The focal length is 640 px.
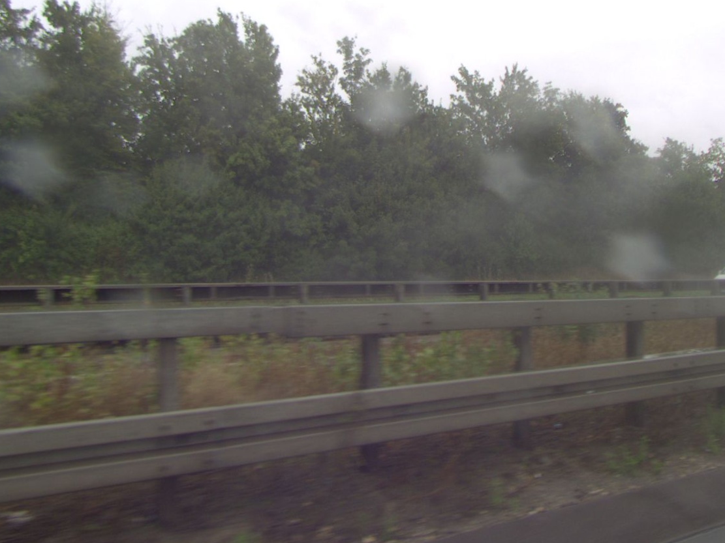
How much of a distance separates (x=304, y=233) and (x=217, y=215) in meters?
4.96

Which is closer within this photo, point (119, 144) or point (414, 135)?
point (119, 144)

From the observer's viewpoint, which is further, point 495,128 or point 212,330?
point 495,128

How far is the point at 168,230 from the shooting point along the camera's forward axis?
2722 cm

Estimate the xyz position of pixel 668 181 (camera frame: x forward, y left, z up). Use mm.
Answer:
(48170, -23158, 6582)

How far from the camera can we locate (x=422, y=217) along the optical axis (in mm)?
33046

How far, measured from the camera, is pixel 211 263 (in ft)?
89.8

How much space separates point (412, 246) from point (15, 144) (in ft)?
60.5

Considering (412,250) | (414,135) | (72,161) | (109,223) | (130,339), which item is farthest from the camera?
(414,135)

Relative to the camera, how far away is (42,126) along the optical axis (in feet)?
90.4

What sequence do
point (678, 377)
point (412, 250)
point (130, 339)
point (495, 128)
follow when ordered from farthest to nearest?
point (495, 128), point (412, 250), point (678, 377), point (130, 339)

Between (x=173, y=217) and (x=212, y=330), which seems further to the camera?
(x=173, y=217)

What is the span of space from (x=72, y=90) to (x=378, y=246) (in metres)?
15.5

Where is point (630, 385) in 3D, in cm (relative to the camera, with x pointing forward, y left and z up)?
(503, -209, -85)

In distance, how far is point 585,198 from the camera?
42.0 meters

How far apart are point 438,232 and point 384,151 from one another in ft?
19.3

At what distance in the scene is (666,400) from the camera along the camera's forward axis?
17.6ft

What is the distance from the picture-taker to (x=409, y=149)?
35.2 metres

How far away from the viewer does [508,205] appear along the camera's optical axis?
37592mm

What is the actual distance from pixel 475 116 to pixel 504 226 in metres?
8.91

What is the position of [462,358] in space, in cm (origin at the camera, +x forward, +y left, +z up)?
(470, -73, -61)

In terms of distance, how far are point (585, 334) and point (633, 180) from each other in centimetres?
4156

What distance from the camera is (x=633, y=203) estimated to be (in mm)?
44162
